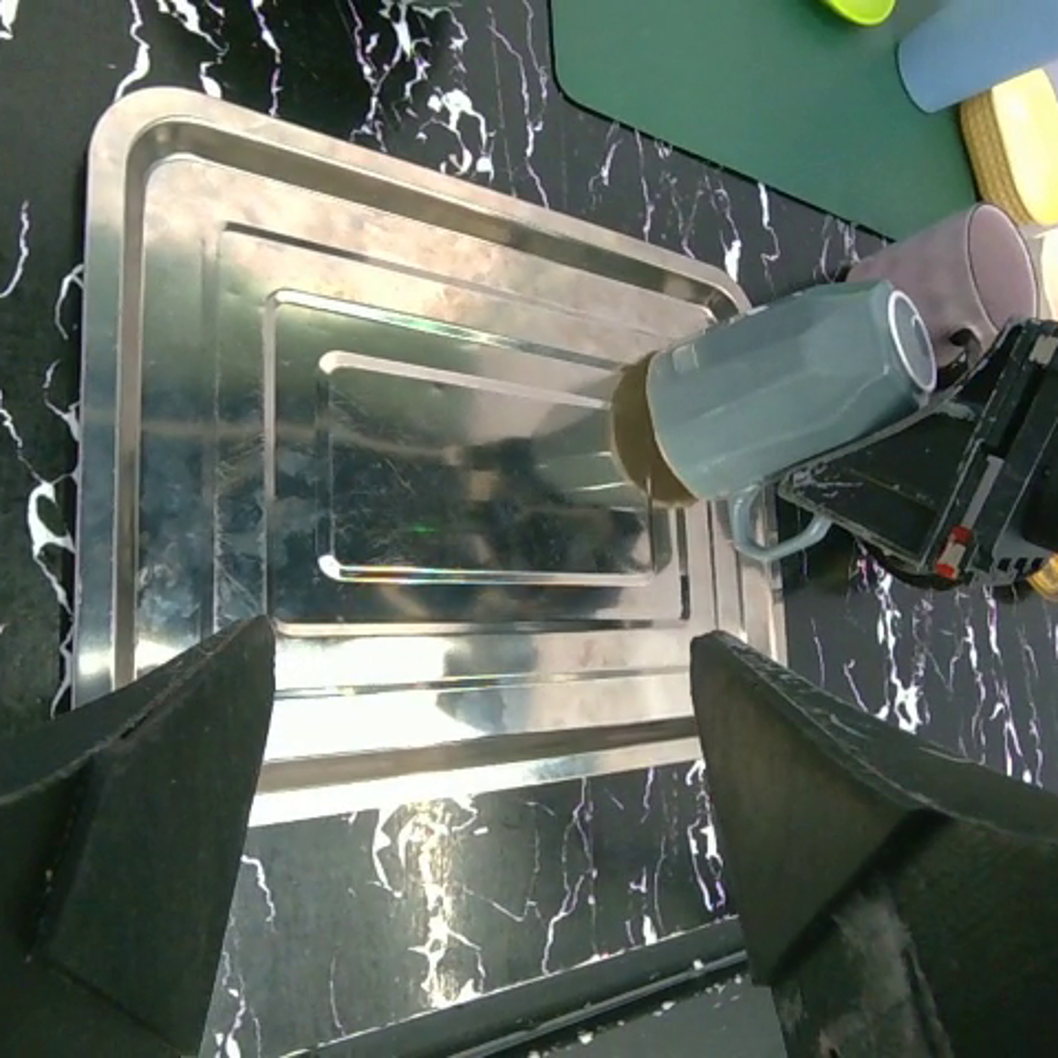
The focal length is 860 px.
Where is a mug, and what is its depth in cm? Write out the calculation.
Position in the image: (821, 369)
Edge pixels: (678, 475), (932, 358)
Apparent size = sqrt((932 - 678)^2 + (475 - 358)^2) = 280 px
Real size ≈ 12.0 cm
Distance = focal length * real size / apparent size = 860 * 12.0 / 280 = 36.9 cm
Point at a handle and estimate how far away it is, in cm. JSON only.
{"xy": [743, 505], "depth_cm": 46.0}
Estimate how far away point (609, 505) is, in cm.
41.2
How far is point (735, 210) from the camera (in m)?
0.504
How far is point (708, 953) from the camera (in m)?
0.416
